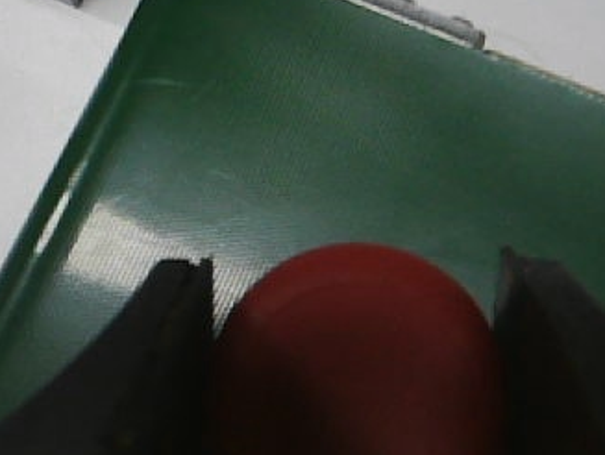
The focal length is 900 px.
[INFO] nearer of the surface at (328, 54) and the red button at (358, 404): the red button at (358, 404)
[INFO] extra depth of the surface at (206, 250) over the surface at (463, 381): 8.4 cm
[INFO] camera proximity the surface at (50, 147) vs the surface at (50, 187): the surface at (50, 187)
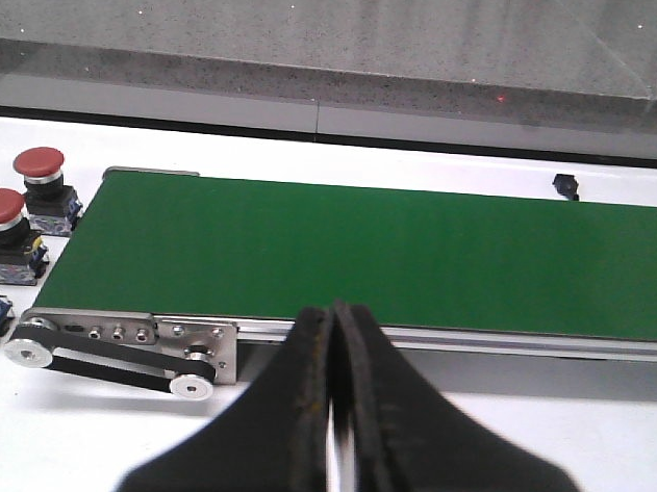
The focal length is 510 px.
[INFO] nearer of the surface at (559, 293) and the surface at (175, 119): the surface at (559, 293)
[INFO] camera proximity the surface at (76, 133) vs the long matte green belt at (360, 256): the long matte green belt at (360, 256)
